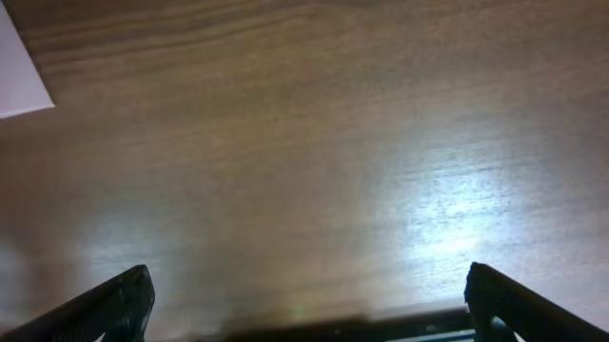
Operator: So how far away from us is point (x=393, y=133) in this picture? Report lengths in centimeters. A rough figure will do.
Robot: Close to 27 cm.
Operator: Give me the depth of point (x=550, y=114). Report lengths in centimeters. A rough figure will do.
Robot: About 26 cm.
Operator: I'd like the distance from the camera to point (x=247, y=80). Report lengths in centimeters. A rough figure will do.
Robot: I'd say 26 cm.
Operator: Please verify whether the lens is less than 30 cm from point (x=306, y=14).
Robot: yes
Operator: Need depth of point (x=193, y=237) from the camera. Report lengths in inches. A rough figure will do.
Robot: Around 12 in.
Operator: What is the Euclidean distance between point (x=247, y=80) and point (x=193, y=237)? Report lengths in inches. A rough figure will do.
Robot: roughly 6 in
